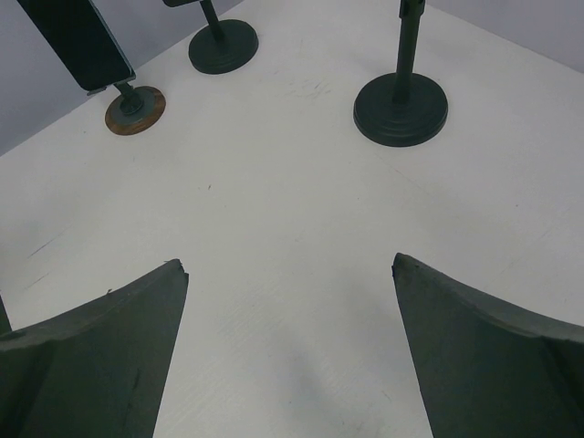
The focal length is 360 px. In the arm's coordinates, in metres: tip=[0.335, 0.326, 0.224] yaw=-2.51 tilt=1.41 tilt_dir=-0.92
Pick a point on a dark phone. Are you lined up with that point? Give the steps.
Dark phone: pixel (71, 25)
Where the gripper would land if lowered vertically: (328, 354)
Gap right in the picture ≈ -0.267 m
Gap up in the picture ≈ 0.345 m
Picture right, in the arm's axes = (cos(yaw), sin(yaw)) = (cos(-2.51), sin(-2.51)) = (-0.807, -0.590)
Picture up, in the arm's axes = (-sin(yaw), cos(yaw)) = (0.590, -0.807)
Move = gap right × picture right + gap up × picture up = -0.267 × (-0.807, -0.590) + 0.345 × (0.590, -0.807) = (0.419, -0.121) m
Goal = tip + move = (0.335, 0.326) + (0.419, -0.121) = (0.754, 0.205) m
Distance to move = √(0.419² + (-0.121)²) = 0.436 m
Lined up (within 0.02 m)? 0.436 ≥ 0.02, so no
